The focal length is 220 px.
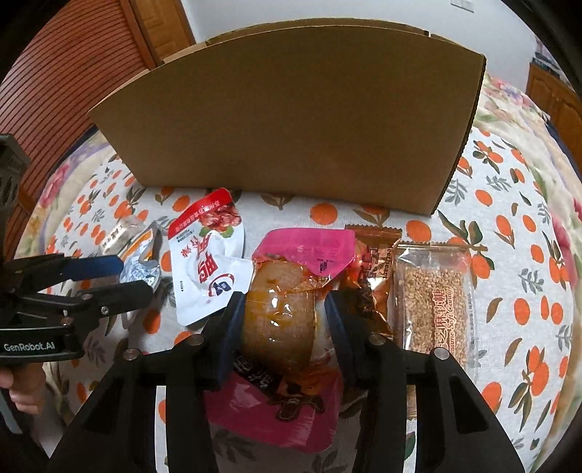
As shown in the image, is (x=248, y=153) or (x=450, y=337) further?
(x=248, y=153)

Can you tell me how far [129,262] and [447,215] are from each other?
26.3cm

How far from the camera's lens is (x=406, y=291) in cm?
10.4

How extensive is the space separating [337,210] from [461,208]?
0.110 m

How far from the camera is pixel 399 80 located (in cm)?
7.3

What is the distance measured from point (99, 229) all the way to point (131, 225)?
9.0cm

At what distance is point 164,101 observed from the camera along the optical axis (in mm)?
113

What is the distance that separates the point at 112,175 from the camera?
0.922 ft

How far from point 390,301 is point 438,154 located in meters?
0.087

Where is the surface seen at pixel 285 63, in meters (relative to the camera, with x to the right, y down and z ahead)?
(0.000, -0.084, 0.082)

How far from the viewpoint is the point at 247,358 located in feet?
0.300

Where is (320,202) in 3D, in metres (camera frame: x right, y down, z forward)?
(0.027, -0.030, 0.167)

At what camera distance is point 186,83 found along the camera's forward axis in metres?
0.099

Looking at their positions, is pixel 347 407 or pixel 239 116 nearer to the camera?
pixel 347 407

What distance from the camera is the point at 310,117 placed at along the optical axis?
0.355 ft

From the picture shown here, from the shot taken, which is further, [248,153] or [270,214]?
[270,214]

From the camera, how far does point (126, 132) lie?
5.78 inches

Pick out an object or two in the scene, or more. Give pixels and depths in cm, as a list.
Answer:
- red-and-white pouch [207, 262]: 13.8 cm
- sesame candy bar [435, 302]: 9.6 cm
- orange wrapper [375, 269]: 11.1 cm
- pink-wrapped snack [287, 313]: 9.6 cm
